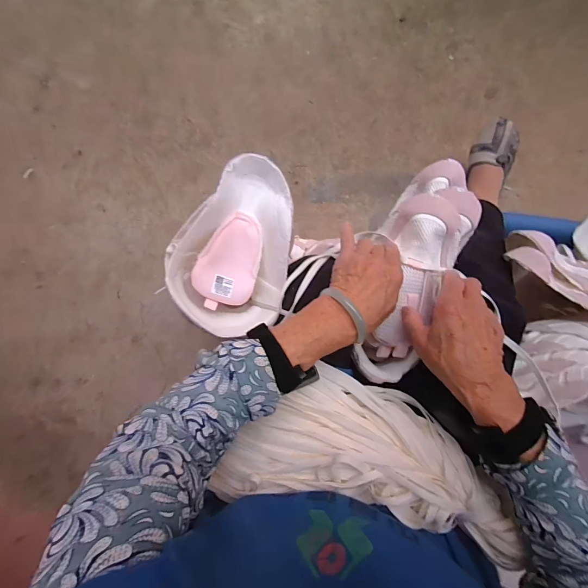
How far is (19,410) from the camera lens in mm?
912

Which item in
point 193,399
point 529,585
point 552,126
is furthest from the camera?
point 552,126

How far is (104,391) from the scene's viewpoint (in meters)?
0.863

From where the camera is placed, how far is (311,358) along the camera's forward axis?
32.0cm

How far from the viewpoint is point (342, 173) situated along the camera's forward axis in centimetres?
83.2

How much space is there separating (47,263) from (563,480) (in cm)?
114.2

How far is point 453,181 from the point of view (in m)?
0.444

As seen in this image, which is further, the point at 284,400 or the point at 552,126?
the point at 552,126

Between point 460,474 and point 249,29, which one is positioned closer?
point 460,474

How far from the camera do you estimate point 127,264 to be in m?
0.882

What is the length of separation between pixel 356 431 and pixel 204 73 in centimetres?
95.4

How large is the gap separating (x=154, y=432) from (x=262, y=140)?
777mm

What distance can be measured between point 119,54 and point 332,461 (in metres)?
1.115

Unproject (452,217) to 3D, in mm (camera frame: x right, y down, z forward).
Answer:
(193, -94, 413)

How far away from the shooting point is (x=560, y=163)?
0.796 metres

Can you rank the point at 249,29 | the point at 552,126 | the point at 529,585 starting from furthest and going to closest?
1. the point at 249,29
2. the point at 552,126
3. the point at 529,585

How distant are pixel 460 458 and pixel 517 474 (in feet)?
0.225

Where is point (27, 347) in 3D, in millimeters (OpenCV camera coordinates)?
(-711, 143, 904)

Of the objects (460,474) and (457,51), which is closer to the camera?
(460,474)

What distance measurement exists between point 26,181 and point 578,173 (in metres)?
1.394

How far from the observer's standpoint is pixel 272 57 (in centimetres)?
87.8

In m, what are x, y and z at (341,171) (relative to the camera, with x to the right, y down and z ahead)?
(0.117, -0.299, 0.831)

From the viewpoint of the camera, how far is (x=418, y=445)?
0.362m
